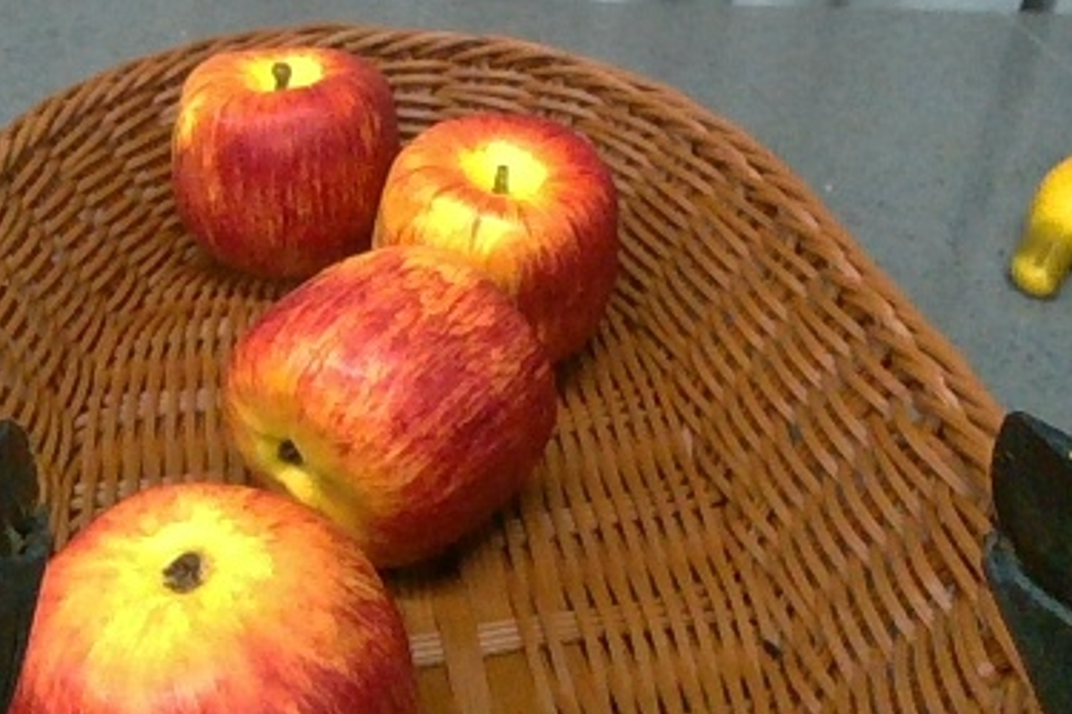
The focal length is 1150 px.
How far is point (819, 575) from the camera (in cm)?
24.8
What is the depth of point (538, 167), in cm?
30.4
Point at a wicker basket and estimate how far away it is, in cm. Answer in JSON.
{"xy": [724, 641], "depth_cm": 24.8}
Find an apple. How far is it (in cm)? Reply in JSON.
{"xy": [387, 392], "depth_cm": 23.2}
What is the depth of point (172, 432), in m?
0.305
